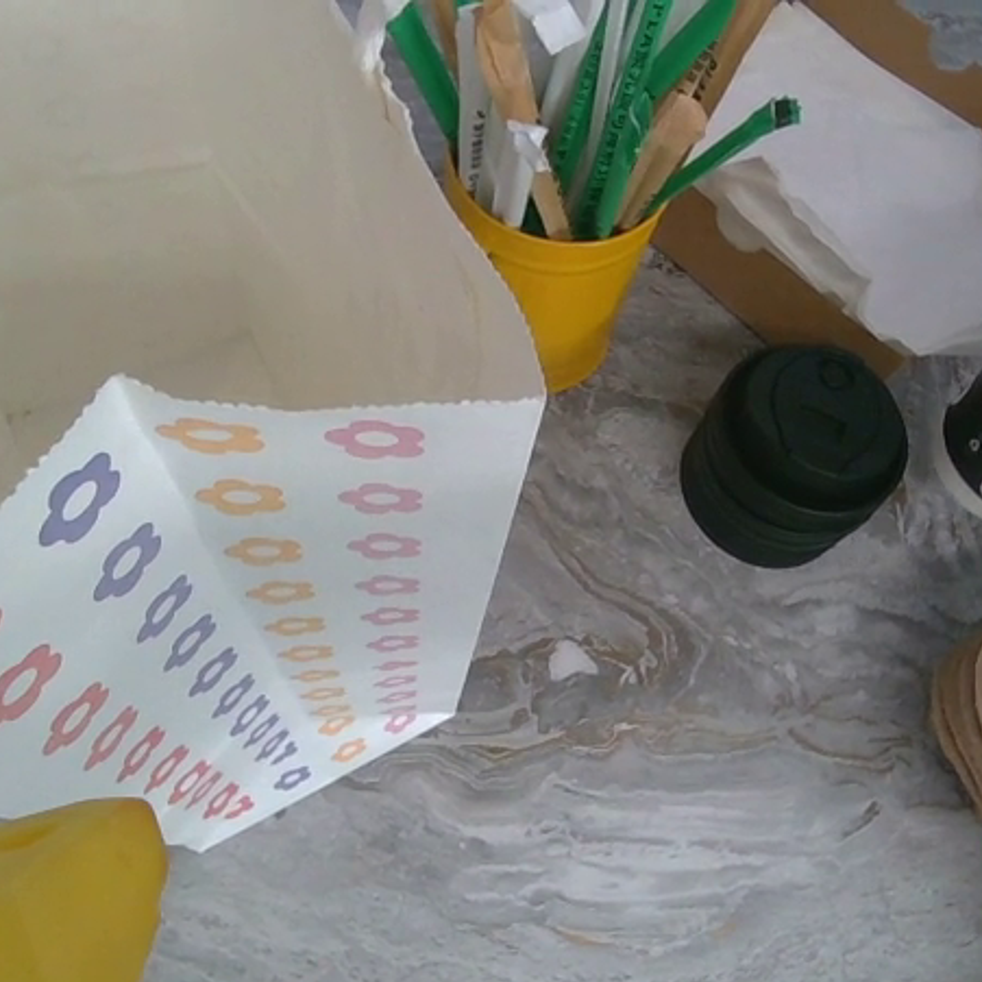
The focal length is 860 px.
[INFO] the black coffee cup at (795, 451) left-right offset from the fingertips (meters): 0.09 right
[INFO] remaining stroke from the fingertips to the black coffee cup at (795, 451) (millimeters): 270
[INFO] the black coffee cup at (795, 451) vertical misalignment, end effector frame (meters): 0.06 down
